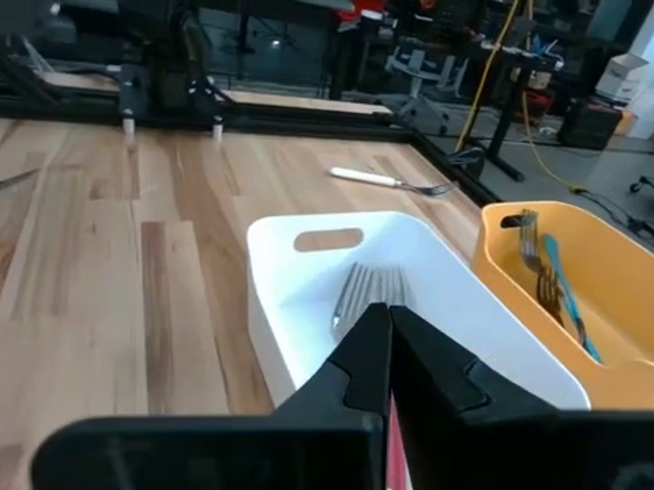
The spot at 408,30 further away than the spot at 383,297?
yes
Where along the depth axis is the spot at 3,466, counting from the camera?
22 centimeters
please estimate depth for the spot at 428,293
33 centimeters
Find out if the spot at 252,63 is farther than 600 centimeters from the camera
no
Estimate depth: the spot at 207,157.
54 centimeters
